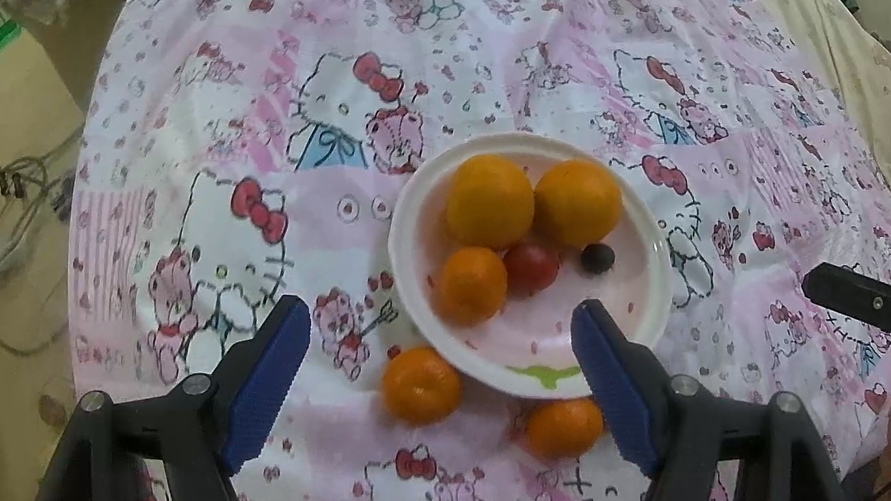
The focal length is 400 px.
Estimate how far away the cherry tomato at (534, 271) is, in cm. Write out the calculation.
Physical span ~ 3.3 cm
Endpoints: (528, 241), (538, 292)
Span in the image = sqrt((538 - 528)**2 + (292 - 241)**2) = 52 px
Distance from the camera = focal length * physical span / span in the image = 400 * 3.3 / 52 = 25.4 cm
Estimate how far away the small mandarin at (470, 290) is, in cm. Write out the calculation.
Physical span ~ 4.6 cm
Endpoints: (470, 246), (470, 326)
Span in the image = 326 - 246 = 80 px
Distance from the camera = focal length * physical span / span in the image = 400 * 4.6 / 80 = 23.0 cm
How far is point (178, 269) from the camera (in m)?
0.20
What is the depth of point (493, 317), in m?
0.24
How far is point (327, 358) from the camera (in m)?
0.21
